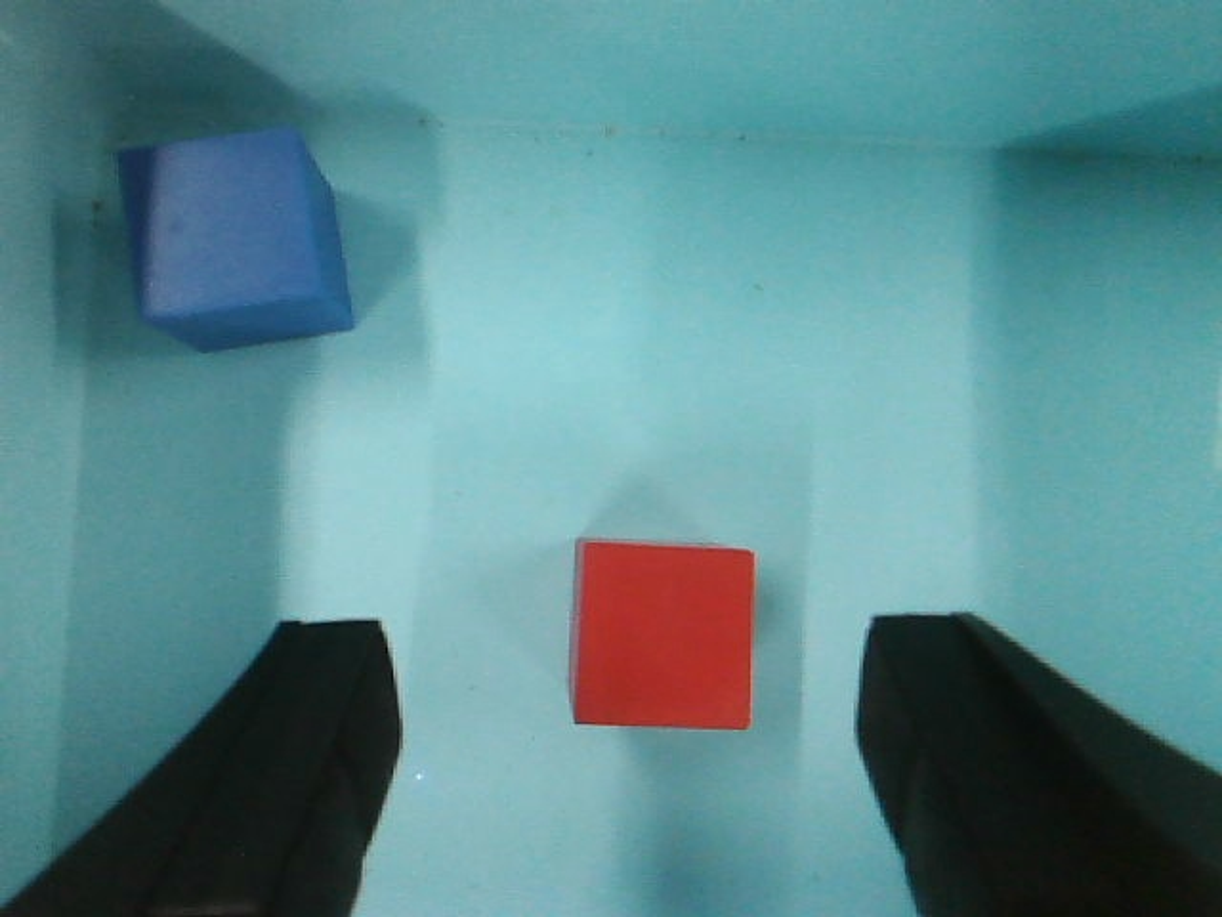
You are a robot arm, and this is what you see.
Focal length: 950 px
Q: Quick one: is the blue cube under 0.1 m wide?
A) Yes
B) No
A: A)
